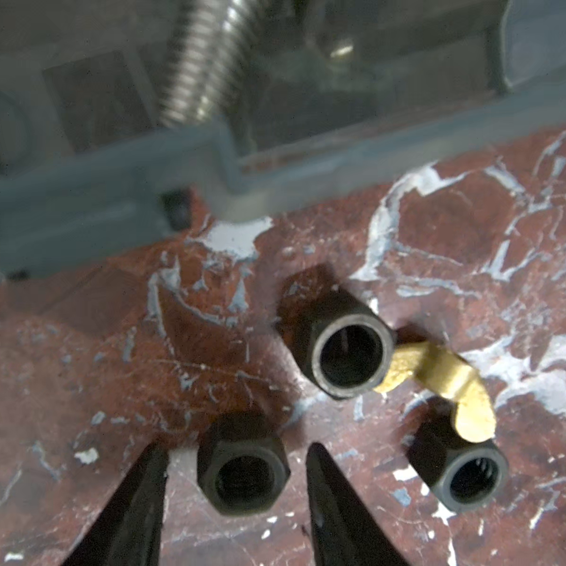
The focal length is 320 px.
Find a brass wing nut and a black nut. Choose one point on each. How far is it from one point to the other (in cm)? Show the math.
Brass wing nut: at (426, 362), depth ~ 9.1 cm
Black nut: at (240, 441), depth ~ 8.5 cm
Offset in the image plane ~ 5.6 cm
Depth offset = 9.1 - 8.5 = 0.6 cm
Straight-line distance = sqrt(offset in the image plane**2 + depth offset**2) = sqrt(5.6**2 + 0.6**2) = 5.6 cm
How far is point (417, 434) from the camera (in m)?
0.107
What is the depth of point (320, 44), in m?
0.075
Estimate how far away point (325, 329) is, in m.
0.078
